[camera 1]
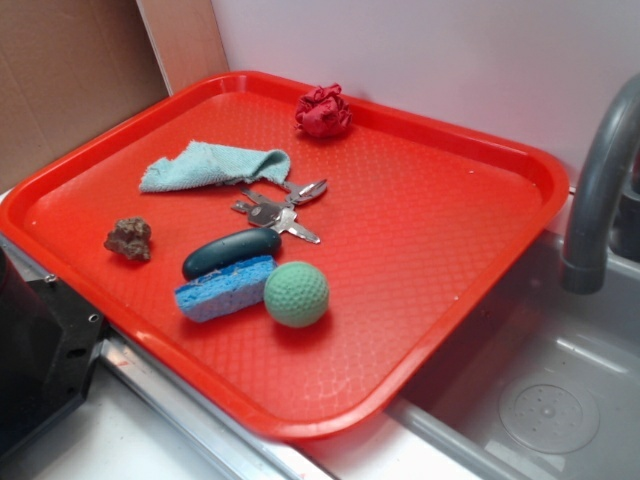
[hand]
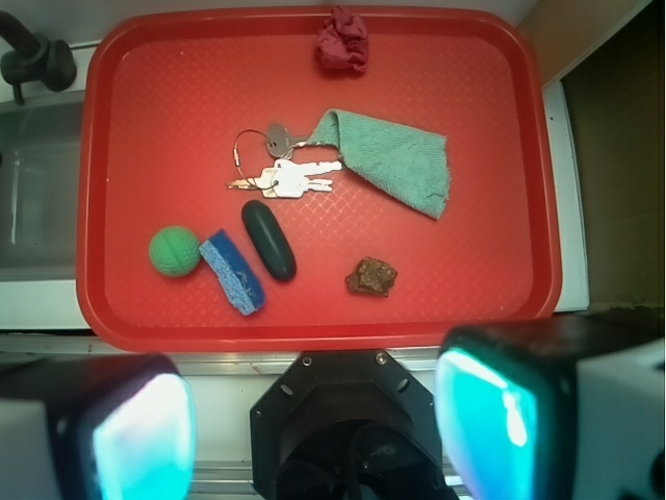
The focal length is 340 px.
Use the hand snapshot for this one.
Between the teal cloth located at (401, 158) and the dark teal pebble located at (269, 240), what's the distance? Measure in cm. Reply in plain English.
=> Roughly 13.2 cm.
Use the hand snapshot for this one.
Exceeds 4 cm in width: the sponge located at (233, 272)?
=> No.
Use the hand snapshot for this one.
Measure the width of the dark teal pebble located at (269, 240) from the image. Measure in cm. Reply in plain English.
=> 2.5 cm wide.
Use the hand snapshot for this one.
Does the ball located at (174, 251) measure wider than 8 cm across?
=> No.
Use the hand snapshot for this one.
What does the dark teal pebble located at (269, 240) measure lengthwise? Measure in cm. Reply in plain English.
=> 7.1 cm end to end.
